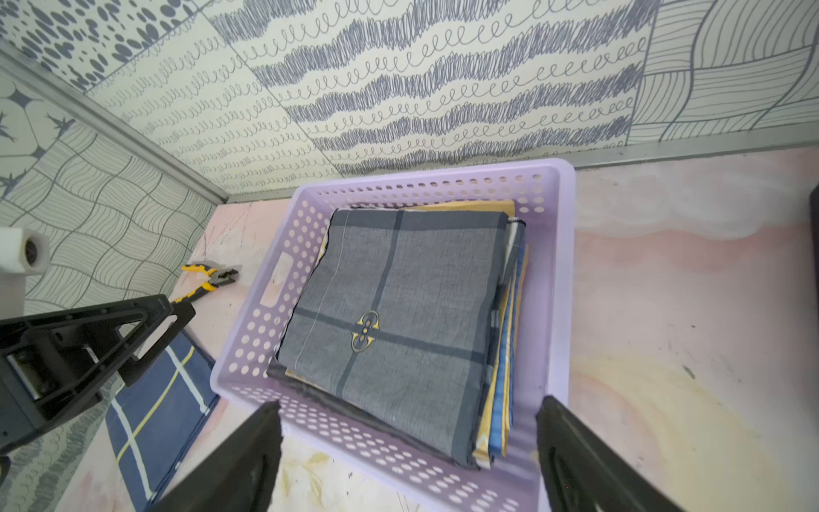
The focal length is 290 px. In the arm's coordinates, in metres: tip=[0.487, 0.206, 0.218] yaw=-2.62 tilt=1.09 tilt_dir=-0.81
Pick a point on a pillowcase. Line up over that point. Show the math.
Pillowcase: pixel (399, 319)
Going straight down, the gripper lands at: (490, 436)
Gap right in the picture ≈ -0.070 m
Gap up in the picture ≈ 0.090 m
Picture right, in the arm's axes = (cos(yaw), sin(yaw)) = (cos(-2.62), sin(-2.62)) = (-0.867, -0.498)
Picture up, in the arm's axes = (-sin(yaw), cos(yaw)) = (0.498, -0.867)
Move = gap right · picture right + gap up · picture up = -0.070 · (-0.867, -0.498) + 0.090 · (0.498, -0.867) = (0.106, -0.043) m
New position = tip + move = (0.487, 0.206) + (0.106, -0.043) = (0.593, 0.163) m
Distance to move = √(0.106² + (-0.043)²) = 0.114 m
Lined up before the move (within 0.02 m)? 0.114 ≥ 0.02, so no
